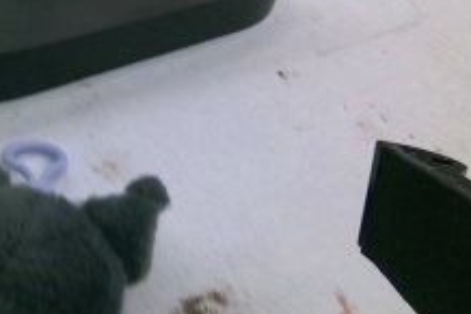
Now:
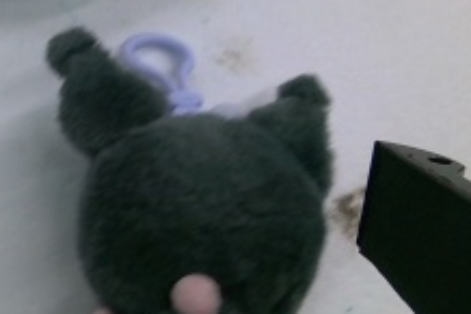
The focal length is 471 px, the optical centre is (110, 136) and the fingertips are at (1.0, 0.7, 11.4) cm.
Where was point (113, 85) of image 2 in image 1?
out of view
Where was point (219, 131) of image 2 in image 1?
[23, 196]
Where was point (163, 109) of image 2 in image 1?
out of view
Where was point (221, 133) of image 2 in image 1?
[23, 198]
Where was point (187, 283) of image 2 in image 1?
out of view
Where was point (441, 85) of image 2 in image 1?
[306, 207]
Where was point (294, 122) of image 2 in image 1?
[122, 209]
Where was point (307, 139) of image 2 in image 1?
[130, 224]
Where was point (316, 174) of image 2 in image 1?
[125, 253]
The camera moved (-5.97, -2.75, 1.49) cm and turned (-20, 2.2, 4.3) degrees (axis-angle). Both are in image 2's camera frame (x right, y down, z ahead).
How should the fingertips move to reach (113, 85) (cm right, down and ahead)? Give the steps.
In image 1: out of view, so can't triangulate
Depth by eye ~ 13.8 cm
Right of the camera = (x - centre x) * depth / focal length = (113 - 110) * 13.8 / 471 = 0.1 cm
Down from the camera = (y - centre y) * depth / focal length = (85 - 136) * 13.8 / 471 = -1.5 cm
From the fingertips = (right, down, depth) - fingertips = (0.1, -1.5, 13.8) - (1.0, 0.7, 11.4) = (-0.9, -2.2, 2.4) cm
Would closing now pinch that exact spot? no
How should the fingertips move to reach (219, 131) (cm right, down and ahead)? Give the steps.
In image 1: (23, 196)
Lens distortion: small
Corrected for the turn = (23, 196) rotated by (20, -2.2, -4.3) degrees = (1, 37)
Disparity in x = 1 - 219 = -218 px
Pixels from centre = 1 - 110 = -109 px
Depth = (focal length * move right - pixels from centre * move ahead) / disparity = (471 * (-5.97) - (-109) * 1.49) / (-218) = (-2811.87 - (-162.41)) / (-218) = -2649.46 / (-218) = 12.2 cm
Right of the camera = (x - centre x) * depth / focal length = (219 - 110) * 12.2 / 471 = 2.8 cm
Down from the camera = (y - centre y) * depth / focal length = (131 - 136) * 12.2 / 471 = -0.1 cm
From the fingertips = (right, down, depth) - fingertips = (2.8, -0.1, 12.2) - (1.0, 0.7, 11.4) = (1.8, -0.8, 0.8) cm
Would closing now pinch that exact spot? maybe
